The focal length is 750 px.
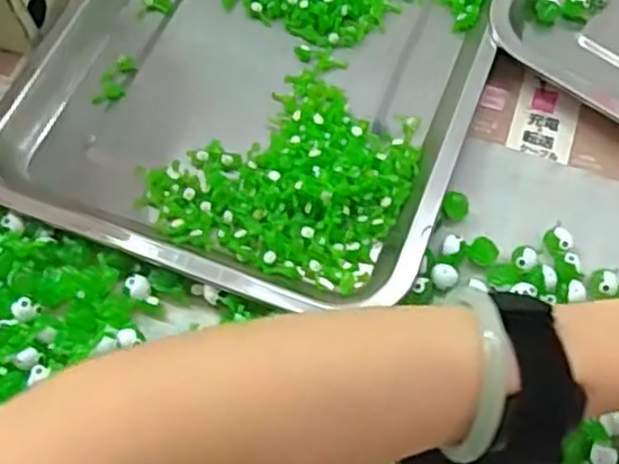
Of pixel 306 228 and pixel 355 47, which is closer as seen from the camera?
pixel 306 228

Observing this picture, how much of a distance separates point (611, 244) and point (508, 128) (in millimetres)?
92

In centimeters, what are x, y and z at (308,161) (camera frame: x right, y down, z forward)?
(0.0, -3.9, 41.6)

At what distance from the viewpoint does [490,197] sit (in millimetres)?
429

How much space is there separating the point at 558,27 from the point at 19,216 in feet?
1.16

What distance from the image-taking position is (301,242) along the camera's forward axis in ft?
1.36

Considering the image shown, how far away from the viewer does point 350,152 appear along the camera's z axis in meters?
0.42

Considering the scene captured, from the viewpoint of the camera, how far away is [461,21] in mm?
479

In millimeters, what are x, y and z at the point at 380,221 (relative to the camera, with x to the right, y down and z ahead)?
(40, -6, 419)

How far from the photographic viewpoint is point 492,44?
1.478ft

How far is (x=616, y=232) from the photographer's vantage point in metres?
0.42

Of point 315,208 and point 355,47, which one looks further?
point 355,47

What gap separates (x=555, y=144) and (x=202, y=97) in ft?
0.71

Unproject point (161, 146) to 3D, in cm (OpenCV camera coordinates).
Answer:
(-8.8, -5.1, 45.2)

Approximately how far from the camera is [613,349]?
0.28 m

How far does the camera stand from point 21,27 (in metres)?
0.46

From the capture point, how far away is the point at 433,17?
484 millimetres

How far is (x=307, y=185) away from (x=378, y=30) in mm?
134

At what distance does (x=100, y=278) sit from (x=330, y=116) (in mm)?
158

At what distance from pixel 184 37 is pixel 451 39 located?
0.17 meters
